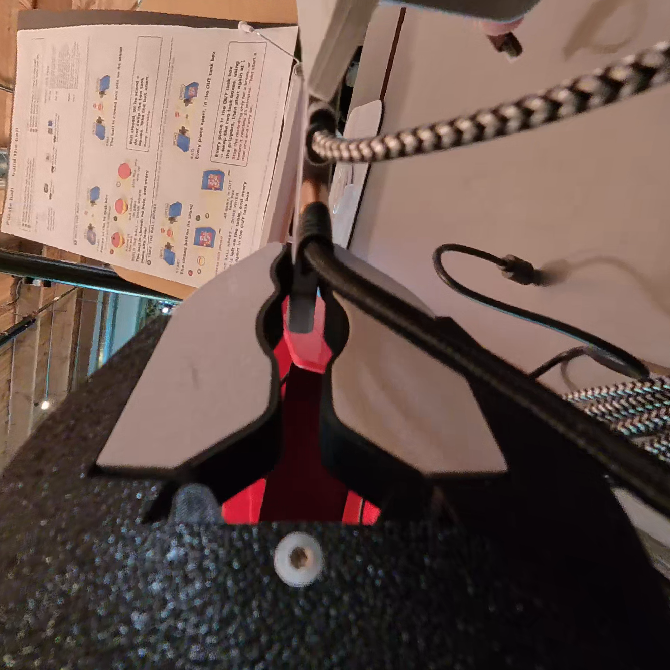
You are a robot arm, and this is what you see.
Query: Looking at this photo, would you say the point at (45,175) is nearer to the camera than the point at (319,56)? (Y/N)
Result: N
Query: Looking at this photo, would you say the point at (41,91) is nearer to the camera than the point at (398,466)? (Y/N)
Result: N
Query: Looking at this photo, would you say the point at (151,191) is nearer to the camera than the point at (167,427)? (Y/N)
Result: N
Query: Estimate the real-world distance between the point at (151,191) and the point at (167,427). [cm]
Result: The distance from the point at (151,191) to the point at (167,427) is 46.0 centimeters.
